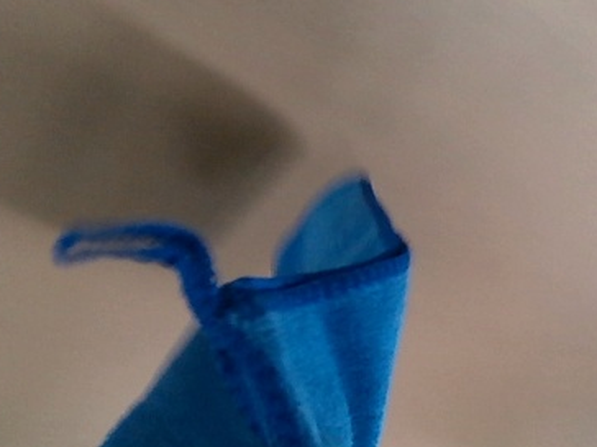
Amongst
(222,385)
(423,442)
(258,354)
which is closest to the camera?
(258,354)

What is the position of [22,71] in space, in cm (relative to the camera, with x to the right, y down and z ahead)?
(-13.8, -7.5, 34.7)

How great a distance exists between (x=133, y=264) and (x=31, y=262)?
0.06 metres

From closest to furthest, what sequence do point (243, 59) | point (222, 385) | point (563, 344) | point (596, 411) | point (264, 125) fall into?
1. point (222, 385)
2. point (243, 59)
3. point (264, 125)
4. point (563, 344)
5. point (596, 411)

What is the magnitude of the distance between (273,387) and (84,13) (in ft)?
0.90

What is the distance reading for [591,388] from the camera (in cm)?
67.4

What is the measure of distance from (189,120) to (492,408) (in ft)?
1.48

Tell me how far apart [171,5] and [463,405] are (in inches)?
18.39

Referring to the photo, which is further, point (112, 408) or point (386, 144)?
point (112, 408)

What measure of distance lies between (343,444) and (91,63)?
0.28 metres

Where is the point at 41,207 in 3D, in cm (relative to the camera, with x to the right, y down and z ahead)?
(-14.8, -0.8, 39.1)

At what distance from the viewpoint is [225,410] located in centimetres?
18.8

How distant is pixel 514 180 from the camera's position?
467mm

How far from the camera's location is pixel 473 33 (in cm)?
39.2

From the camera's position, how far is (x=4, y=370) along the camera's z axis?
0.45 metres

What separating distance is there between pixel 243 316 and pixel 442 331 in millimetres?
458

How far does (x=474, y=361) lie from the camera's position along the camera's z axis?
0.58m

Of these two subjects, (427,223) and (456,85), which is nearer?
(456,85)

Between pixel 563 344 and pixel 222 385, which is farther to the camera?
pixel 563 344

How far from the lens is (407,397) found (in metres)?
0.59

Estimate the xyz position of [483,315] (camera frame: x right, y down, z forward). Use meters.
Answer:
(0.164, 0.081, 0.549)

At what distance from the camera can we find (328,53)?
37.9 cm

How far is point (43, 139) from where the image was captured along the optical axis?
0.37m
